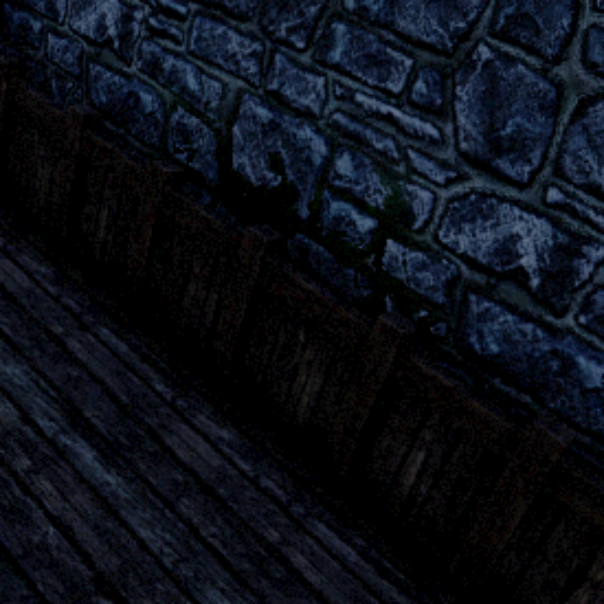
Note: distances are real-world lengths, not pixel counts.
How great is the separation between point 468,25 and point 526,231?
1.03 m

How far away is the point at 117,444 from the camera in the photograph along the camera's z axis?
12.4 feet

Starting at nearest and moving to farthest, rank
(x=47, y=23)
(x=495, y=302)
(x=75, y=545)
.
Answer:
(x=75, y=545), (x=495, y=302), (x=47, y=23)

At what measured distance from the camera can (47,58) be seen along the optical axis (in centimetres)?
581

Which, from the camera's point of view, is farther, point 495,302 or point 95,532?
point 495,302

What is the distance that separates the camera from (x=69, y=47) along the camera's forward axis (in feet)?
18.4

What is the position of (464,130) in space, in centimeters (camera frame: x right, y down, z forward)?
(82, -85, 350)

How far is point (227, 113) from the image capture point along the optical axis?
4.58 metres

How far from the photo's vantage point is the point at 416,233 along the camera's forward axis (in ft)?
12.4

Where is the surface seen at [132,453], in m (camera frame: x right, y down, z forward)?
(-0.88, 0.81, 3.74)

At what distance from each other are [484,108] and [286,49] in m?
1.34

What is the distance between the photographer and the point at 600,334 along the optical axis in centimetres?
318

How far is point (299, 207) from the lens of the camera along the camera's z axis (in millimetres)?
4290

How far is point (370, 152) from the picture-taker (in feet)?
12.8

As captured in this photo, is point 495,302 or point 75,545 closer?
point 75,545

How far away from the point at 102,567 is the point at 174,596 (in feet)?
1.11

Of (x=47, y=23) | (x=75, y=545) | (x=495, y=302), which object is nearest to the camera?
(x=75, y=545)

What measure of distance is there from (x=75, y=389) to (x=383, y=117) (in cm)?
229

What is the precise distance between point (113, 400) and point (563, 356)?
8.14 feet

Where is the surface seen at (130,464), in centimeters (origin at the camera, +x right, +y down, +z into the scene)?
(-88, 85, 368)

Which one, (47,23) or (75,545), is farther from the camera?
(47,23)

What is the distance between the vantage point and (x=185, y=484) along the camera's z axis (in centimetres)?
365

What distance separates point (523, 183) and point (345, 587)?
2.13 m
